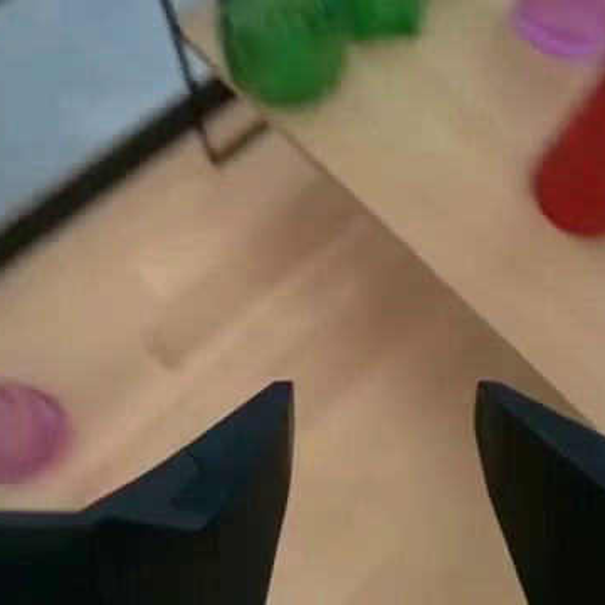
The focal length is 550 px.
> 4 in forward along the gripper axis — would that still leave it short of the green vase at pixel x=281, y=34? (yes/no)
Yes.
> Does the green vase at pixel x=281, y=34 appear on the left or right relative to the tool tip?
Pretty sure it's left.
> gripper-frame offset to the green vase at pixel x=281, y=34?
The gripper should go 1.3 in to the left, 3.4 in up and 6.5 in forward.
